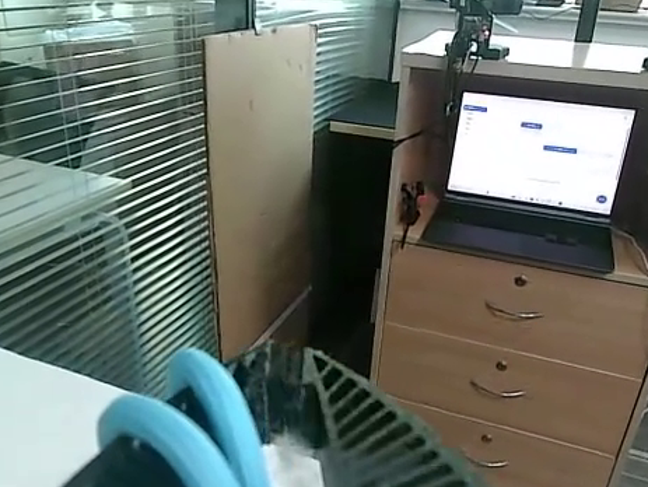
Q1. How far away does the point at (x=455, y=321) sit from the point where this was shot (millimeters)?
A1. 1213 mm.

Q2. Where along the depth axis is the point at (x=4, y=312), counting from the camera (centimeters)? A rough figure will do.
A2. 83 cm.

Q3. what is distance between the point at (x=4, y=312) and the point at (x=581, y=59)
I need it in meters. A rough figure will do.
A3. 0.96 m.

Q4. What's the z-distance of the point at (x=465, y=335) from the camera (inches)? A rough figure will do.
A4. 48 in.

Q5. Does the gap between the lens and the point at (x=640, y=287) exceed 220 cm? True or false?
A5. False.

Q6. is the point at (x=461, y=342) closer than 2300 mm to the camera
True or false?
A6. True.

